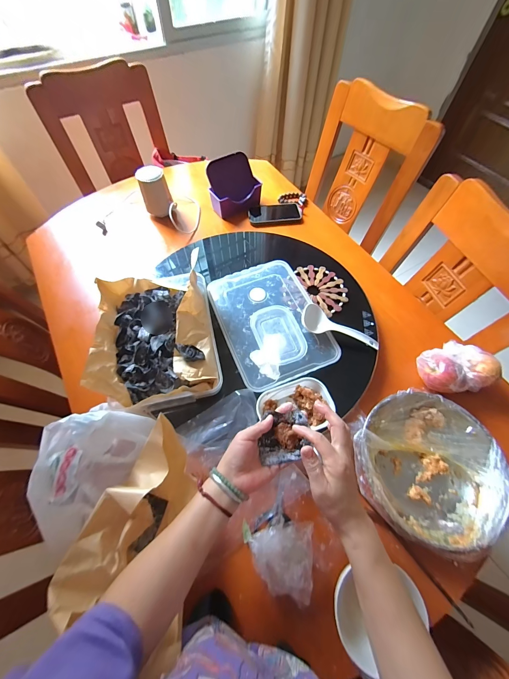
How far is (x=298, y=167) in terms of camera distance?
2214 mm

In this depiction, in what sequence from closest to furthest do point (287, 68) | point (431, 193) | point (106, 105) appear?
point (431, 193), point (106, 105), point (287, 68)

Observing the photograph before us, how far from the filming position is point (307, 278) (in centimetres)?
74.5

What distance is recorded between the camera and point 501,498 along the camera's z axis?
0.473 metres

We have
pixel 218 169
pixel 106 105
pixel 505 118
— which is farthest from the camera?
pixel 505 118

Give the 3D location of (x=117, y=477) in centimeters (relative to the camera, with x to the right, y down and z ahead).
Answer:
(-29.8, 30.0, 58.5)

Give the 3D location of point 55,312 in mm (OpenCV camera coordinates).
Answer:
(-584, -80, 790)

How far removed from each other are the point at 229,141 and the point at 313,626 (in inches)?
99.18

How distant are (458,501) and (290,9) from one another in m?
2.269

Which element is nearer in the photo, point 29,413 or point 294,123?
point 29,413

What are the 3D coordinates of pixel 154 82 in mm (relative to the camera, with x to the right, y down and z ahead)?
(-571, -1467, 1539)

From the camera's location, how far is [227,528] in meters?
0.491

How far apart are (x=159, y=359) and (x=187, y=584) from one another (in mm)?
383

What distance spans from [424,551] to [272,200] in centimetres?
106.4

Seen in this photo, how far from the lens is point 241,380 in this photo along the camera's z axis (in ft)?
1.980

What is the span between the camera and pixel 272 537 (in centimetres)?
45.7

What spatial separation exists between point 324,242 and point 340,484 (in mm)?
734

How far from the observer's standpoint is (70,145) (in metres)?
1.222

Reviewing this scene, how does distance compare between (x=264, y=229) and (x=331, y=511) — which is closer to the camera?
(x=331, y=511)

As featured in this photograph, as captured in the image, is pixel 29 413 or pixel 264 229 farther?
pixel 29 413

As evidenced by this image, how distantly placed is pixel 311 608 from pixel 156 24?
2816 mm

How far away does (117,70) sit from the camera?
1103 millimetres

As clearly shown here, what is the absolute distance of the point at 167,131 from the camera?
178.0 centimetres
